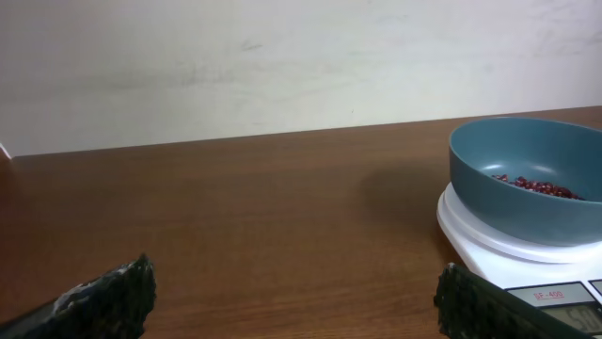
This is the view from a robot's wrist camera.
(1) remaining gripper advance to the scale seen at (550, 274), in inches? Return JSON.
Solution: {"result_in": 5.0}
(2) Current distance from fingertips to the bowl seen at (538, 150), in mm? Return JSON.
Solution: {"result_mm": 381}
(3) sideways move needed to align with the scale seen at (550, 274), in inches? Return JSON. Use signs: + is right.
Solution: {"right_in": 8.6}
